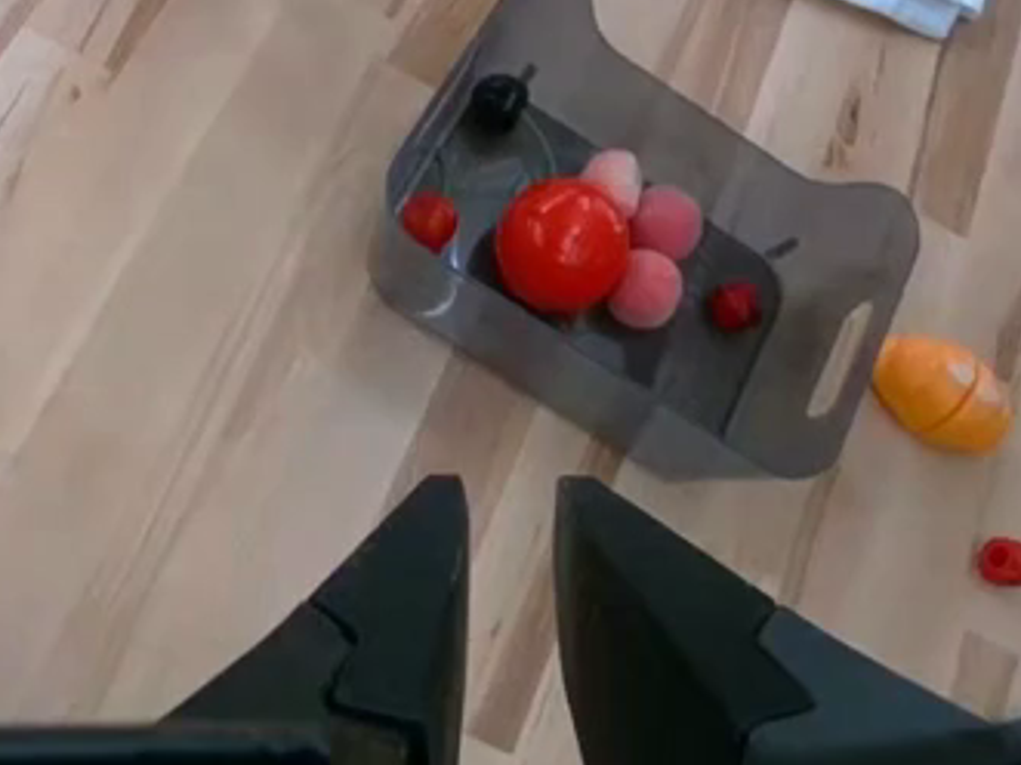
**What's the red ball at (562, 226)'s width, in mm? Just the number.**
54

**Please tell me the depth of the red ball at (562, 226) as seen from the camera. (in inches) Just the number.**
16.0

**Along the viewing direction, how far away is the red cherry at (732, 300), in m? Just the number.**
0.451

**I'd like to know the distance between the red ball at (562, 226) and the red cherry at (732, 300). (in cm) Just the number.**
9.8

